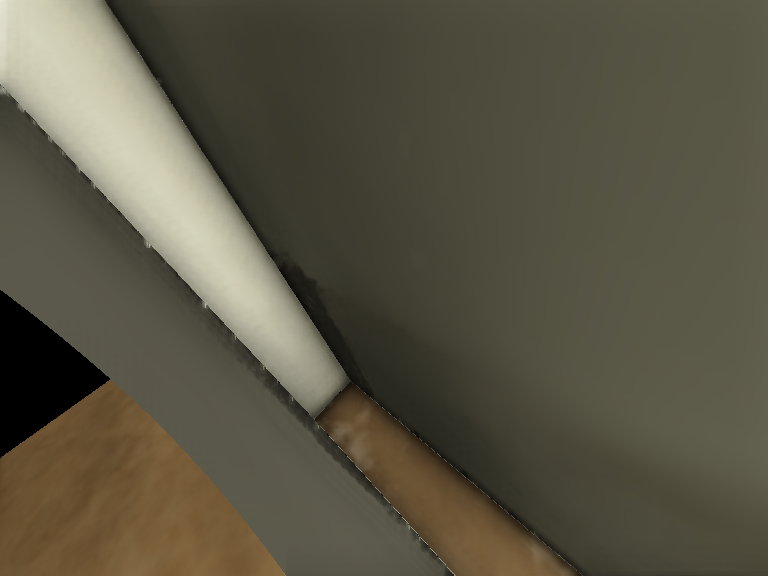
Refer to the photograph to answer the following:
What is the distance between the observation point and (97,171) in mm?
282

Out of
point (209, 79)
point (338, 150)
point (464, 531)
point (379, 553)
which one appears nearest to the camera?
point (379, 553)

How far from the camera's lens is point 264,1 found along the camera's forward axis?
13.1 cm

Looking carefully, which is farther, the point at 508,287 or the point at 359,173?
the point at 359,173

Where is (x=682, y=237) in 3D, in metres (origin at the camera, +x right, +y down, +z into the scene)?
(0.079, -0.013, 0.081)

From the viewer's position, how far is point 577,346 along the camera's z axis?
0.132 m

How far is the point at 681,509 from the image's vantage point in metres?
0.154

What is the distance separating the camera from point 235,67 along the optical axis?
0.180 meters

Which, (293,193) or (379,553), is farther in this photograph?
(293,193)

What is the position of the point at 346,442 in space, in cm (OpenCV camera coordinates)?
(-6.6, 27.1, 54.1)

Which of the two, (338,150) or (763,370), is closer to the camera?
(763,370)

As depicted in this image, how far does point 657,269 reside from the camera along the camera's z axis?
0.297 feet

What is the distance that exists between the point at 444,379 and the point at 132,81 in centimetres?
38.6

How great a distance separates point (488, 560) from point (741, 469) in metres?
0.381

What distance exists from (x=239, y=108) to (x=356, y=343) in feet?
0.916

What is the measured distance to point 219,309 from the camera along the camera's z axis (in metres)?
0.399

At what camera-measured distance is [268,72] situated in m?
0.161

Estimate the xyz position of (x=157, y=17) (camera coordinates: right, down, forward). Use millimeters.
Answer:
(-153, -183, 208)

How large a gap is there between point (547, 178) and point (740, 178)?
4.1 cm

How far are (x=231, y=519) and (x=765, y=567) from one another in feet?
1.994

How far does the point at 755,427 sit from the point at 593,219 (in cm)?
8.8

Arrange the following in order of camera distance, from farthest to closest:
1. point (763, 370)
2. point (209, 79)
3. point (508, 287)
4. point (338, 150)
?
point (209, 79), point (338, 150), point (508, 287), point (763, 370)

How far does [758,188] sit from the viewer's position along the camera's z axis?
0.217 ft
